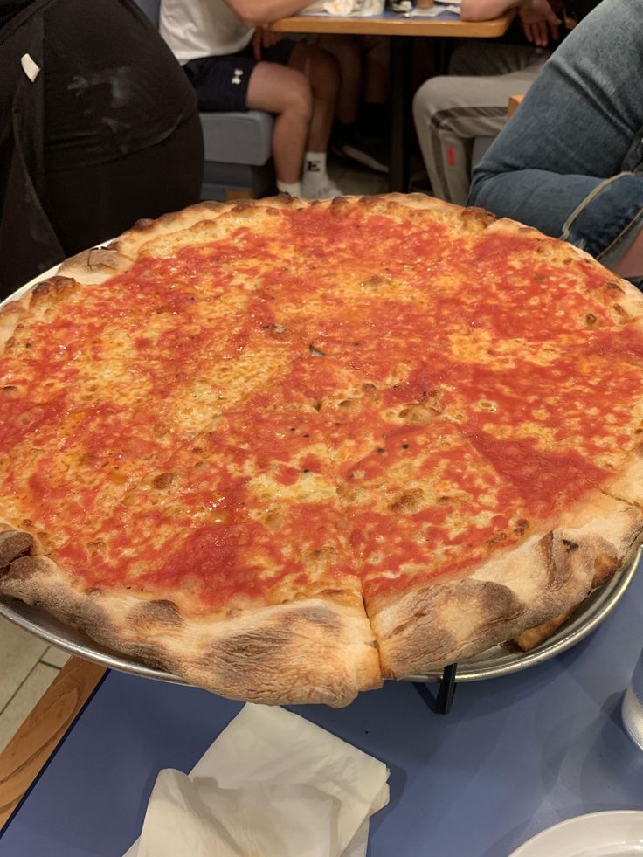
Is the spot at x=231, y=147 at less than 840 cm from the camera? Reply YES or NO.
YES
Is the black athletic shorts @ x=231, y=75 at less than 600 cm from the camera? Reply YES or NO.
YES
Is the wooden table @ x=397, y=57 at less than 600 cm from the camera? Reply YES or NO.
YES
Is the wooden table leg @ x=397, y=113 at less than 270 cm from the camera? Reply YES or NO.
NO
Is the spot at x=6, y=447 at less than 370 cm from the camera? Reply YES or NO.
YES
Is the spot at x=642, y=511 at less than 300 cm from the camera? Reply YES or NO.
YES
